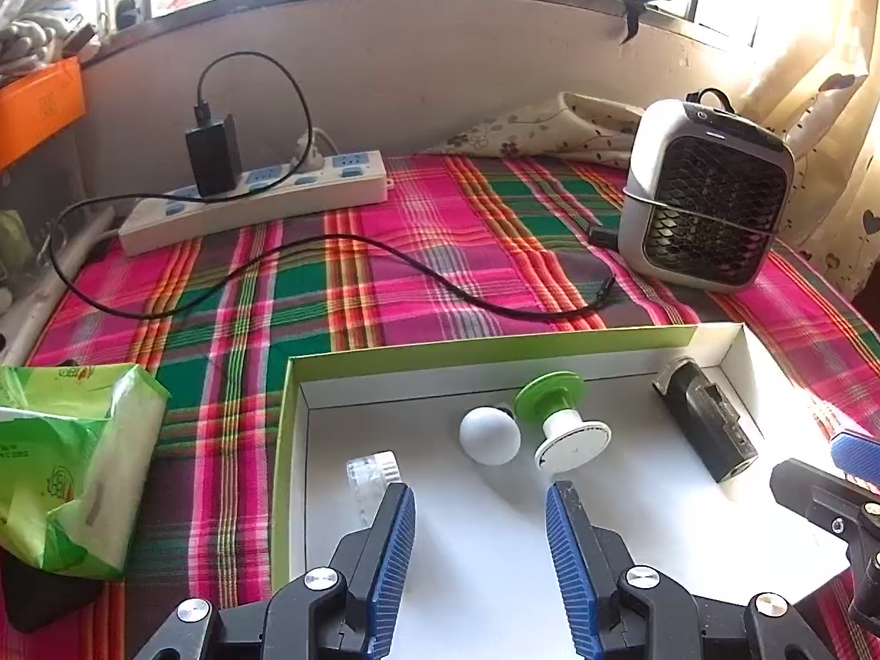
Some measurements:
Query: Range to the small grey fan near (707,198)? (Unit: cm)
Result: 24.1 centimetres.
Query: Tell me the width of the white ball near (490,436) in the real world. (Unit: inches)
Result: 1.0 inches.
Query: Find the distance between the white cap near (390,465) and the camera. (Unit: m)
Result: 0.157 metres.
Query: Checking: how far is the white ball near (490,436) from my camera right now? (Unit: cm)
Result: 17.7 centimetres.
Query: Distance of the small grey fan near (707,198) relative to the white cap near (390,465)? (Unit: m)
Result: 0.250 metres.
